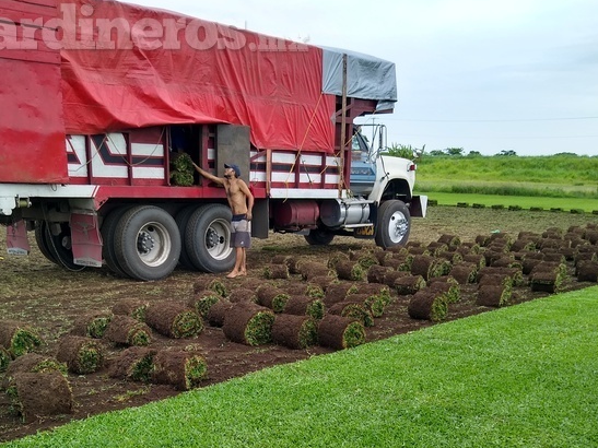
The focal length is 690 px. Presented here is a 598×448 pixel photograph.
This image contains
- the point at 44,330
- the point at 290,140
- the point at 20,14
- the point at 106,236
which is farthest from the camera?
the point at 290,140

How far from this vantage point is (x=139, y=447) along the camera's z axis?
13.3 feet

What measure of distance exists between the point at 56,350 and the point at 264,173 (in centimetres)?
654

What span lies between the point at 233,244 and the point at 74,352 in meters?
5.76

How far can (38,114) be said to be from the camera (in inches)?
347

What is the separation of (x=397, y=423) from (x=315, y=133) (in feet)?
30.8

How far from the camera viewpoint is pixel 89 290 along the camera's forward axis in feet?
32.0

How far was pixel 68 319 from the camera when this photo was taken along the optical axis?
7.83m

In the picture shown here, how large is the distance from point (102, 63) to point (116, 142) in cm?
113

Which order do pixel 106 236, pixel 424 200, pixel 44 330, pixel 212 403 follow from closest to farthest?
pixel 212 403 → pixel 44 330 → pixel 106 236 → pixel 424 200

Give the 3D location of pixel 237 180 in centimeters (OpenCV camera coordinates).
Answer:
(-98, -69, 1097)

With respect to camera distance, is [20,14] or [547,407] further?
[20,14]

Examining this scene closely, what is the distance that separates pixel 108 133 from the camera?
989 centimetres

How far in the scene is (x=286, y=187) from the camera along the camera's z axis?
1286 cm

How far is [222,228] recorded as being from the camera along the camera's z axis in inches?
471

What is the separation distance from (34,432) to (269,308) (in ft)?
11.9

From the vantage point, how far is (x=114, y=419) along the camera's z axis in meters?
4.50

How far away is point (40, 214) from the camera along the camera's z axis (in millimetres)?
10170

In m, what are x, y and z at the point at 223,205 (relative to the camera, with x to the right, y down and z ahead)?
(-1.29, -0.31, 11.72)

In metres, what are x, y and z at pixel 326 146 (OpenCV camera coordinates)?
(0.54, -1.53, 13.67)

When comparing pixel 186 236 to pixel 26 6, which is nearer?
pixel 26 6

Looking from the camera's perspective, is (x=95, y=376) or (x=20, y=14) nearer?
(x=95, y=376)

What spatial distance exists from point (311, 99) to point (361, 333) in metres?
7.30
